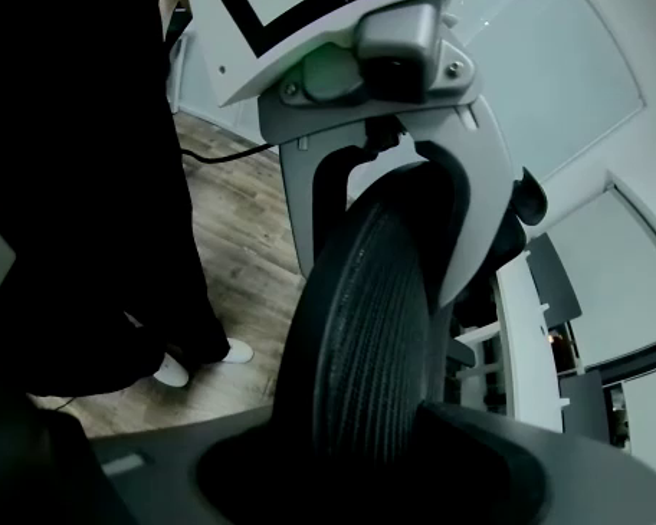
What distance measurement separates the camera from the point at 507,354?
656 mm

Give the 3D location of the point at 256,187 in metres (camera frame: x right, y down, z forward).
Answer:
(-0.524, -0.545, 1.575)

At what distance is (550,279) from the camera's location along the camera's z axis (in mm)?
1027

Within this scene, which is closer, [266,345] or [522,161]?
[266,345]

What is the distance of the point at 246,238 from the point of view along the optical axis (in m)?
1.329

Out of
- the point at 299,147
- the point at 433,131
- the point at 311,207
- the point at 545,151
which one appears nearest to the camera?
the point at 433,131

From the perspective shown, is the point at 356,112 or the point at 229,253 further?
the point at 229,253

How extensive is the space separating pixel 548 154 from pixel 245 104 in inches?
94.80

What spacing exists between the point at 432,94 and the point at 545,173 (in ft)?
6.739

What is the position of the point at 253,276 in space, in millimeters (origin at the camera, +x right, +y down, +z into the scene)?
(-417, 75, 1219)

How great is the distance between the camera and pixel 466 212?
0.096 meters

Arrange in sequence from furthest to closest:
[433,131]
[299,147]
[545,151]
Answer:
[545,151] > [299,147] > [433,131]

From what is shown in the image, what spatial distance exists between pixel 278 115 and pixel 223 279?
46.24 inches

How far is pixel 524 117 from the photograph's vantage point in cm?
98.6

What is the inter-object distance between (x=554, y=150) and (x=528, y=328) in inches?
54.69

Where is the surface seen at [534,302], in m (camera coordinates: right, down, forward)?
(1.302, 0.224, 0.979)

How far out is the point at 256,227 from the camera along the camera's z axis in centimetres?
139.6

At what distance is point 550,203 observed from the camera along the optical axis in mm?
1252

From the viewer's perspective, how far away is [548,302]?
0.971 metres

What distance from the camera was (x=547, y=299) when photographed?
98.9 cm

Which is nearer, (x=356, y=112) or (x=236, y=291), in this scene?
(x=356, y=112)

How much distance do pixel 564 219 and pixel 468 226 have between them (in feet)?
7.515

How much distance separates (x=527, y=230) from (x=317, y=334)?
231.9 centimetres
